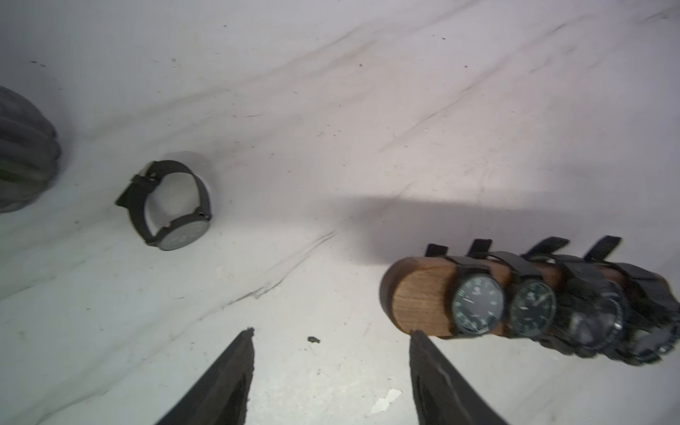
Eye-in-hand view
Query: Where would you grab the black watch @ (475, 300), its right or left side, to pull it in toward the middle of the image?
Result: left
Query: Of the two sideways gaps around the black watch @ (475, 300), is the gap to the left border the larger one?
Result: yes
